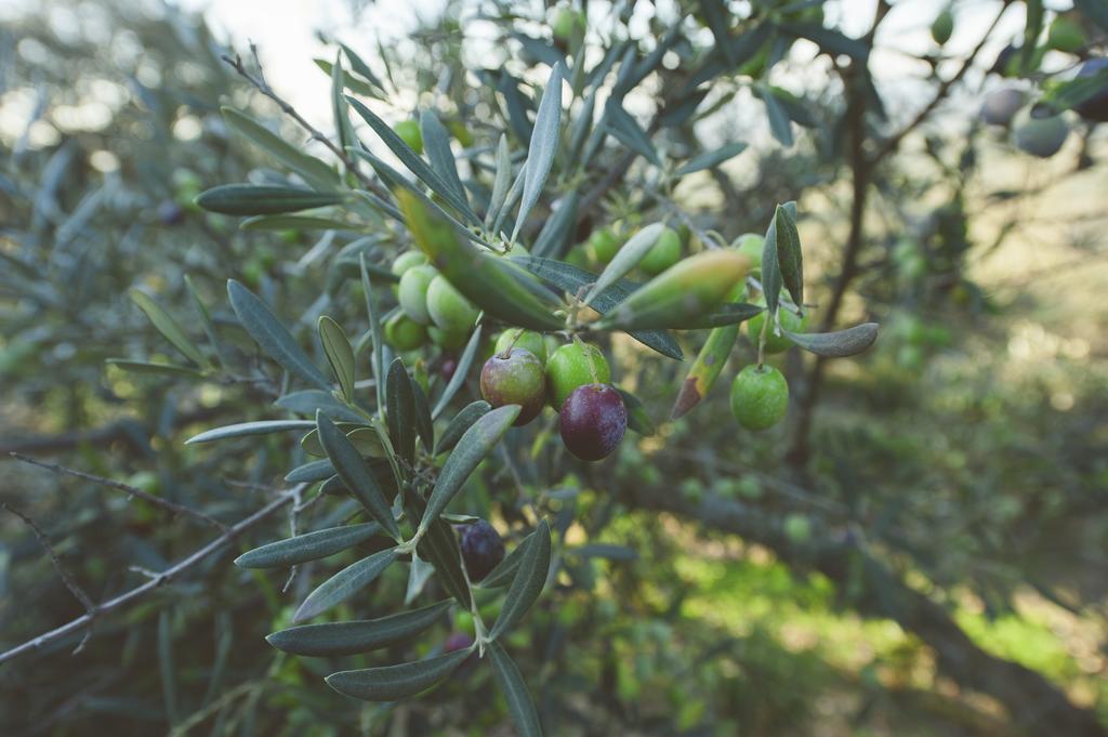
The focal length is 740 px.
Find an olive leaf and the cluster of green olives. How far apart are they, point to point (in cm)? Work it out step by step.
Olive leaf: at (357, 633), depth ≈ 20.5 cm
Cluster of green olives: at (762, 377), depth ≈ 22.1 cm
Gap in the image plane ≈ 13.7 cm
Depth gap = 22.1 − 20.5 = 1.6 cm
Distance = √(gap in the image plane² + depth gap²) = √(13.7² + 1.6²) = 13.8 cm
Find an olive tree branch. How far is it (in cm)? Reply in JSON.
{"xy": [128, 490], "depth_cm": 24.2}
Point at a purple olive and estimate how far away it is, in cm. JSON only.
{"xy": [515, 382], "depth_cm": 19.5}
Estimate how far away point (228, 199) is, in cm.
25.8
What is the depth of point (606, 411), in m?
0.19
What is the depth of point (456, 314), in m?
0.23
